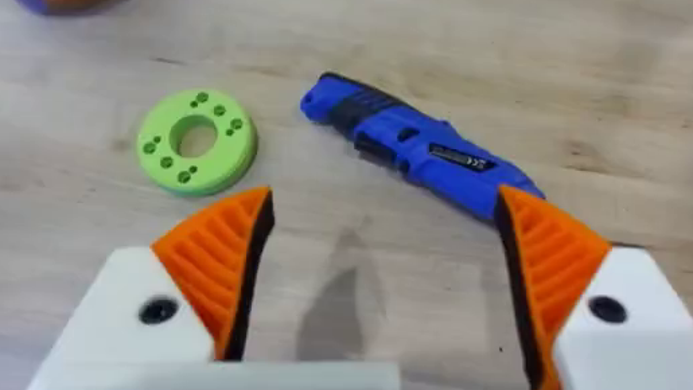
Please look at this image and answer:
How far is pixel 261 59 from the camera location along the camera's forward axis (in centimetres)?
36.1

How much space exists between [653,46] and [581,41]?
0.054m

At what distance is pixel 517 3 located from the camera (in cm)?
36.7

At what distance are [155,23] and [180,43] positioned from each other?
2.6 centimetres

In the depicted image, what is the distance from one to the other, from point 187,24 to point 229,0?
1.41 inches

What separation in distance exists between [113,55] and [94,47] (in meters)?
0.017

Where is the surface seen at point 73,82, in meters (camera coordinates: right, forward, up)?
(-0.195, 0.359, 0.081)

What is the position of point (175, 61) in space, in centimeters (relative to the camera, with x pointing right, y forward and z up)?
(-12.4, 36.1, 9.8)

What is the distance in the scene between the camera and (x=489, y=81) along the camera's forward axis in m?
0.351

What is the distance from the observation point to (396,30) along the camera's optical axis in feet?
1.189

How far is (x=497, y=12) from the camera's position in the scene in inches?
14.32

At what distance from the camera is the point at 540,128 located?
337mm

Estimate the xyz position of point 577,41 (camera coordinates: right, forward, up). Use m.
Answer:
(0.174, 0.358, 0.116)

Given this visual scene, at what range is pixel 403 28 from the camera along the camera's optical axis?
14.27 inches

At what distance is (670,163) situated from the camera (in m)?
0.326

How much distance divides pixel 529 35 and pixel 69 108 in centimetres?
33.8

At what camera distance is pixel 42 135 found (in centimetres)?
34.9

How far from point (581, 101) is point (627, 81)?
4.0 cm
